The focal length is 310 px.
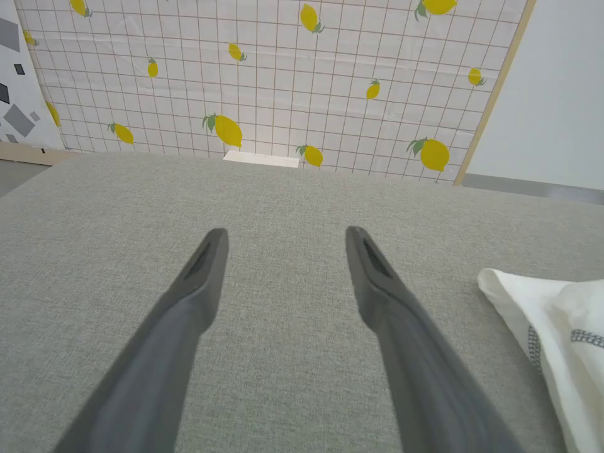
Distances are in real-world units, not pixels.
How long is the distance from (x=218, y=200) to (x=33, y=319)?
7.39 inches

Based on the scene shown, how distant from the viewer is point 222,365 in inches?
7.22

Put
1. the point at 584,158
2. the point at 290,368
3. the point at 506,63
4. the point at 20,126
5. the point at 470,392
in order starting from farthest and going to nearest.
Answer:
the point at 584,158 → the point at 20,126 → the point at 506,63 → the point at 290,368 → the point at 470,392

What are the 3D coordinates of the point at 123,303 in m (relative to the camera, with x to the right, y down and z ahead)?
(-0.126, 0.055, 0.209)

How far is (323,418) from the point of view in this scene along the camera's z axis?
6.62 inches

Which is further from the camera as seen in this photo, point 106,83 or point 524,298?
point 106,83

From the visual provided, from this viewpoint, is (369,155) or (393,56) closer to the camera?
(393,56)

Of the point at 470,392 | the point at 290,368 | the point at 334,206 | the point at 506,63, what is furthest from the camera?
the point at 506,63

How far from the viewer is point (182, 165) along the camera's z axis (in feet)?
1.29

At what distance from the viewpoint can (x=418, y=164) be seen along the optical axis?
0.93 meters

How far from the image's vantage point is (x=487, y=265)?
279mm

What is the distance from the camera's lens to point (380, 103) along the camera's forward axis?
0.83 meters

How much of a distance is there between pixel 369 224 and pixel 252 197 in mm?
126

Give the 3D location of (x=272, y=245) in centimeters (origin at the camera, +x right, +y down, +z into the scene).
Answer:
(-2.7, 1.7, 27.3)

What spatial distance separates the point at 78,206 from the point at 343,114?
71.0 cm

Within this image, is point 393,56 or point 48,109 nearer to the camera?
point 393,56

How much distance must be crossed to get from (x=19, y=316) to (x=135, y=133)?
0.89 metres

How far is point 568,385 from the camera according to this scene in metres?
0.18

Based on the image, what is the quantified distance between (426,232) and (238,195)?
19.6 centimetres

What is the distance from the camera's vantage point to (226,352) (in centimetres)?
19.0

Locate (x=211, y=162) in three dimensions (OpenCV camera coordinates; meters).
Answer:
(-0.124, -0.087, 0.411)

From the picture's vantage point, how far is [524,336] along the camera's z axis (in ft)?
0.71

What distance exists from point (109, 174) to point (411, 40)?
28.60 inches
